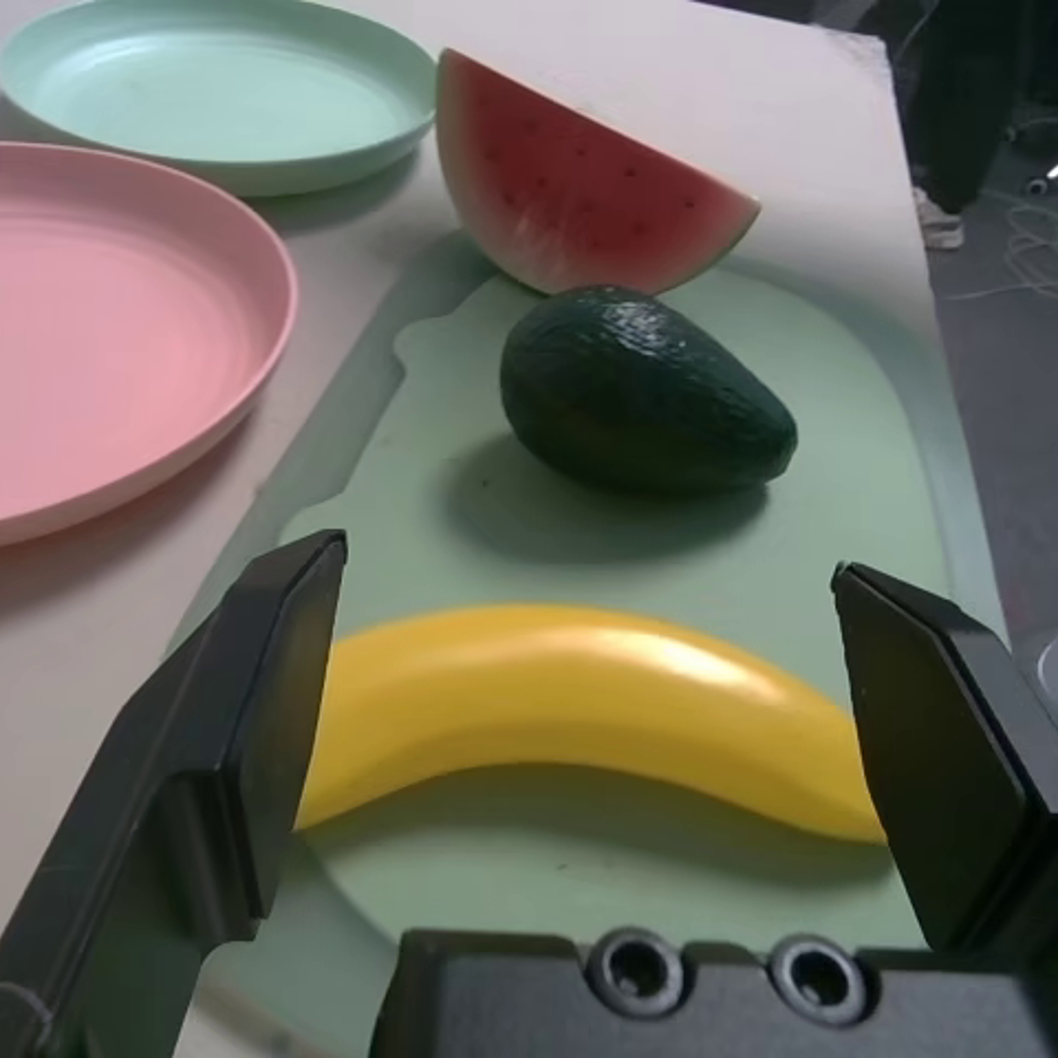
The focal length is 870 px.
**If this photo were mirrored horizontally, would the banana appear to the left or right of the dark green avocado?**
right

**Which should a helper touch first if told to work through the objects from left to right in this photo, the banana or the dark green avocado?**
the banana

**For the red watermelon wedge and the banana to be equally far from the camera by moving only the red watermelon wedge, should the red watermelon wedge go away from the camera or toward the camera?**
toward the camera

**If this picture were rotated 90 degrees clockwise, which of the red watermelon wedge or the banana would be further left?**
the banana

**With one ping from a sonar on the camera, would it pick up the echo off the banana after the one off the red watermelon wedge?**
no

